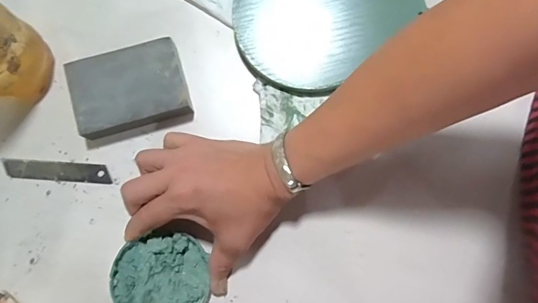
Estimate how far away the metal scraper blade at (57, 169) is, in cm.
34.8
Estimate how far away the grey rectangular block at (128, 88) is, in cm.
35.1
